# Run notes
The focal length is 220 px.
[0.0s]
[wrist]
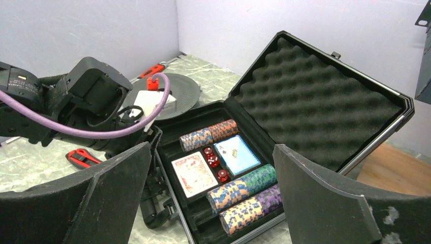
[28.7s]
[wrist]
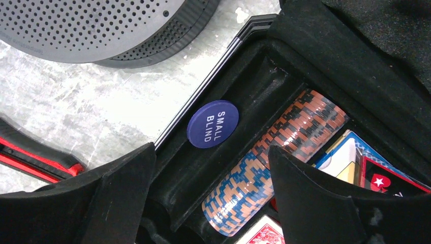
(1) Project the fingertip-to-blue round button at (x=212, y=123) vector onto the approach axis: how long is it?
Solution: around 1.3 in
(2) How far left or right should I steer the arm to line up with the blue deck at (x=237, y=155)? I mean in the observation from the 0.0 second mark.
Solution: 1.7 in to the right
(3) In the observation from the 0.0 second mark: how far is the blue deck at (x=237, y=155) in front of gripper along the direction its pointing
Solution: around 6.6 in
